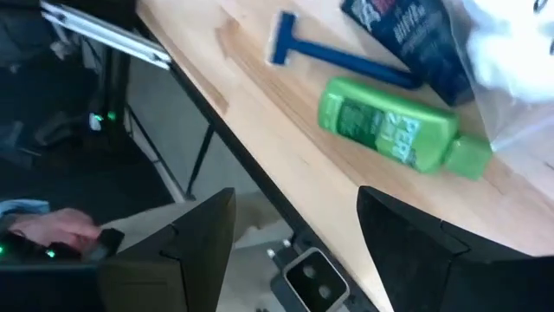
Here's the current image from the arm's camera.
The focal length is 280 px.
distance camera to the surface at (434, 145): 147 millimeters
the surface at (154, 36) range from camera: 383 millimeters
the surface at (523, 122) depth value: 115 millimeters
the surface at (61, 135) distance from viewpoint: 484 millimeters
the surface at (199, 217) vs the surface at (196, 65) nearer camera: The surface at (199, 217)
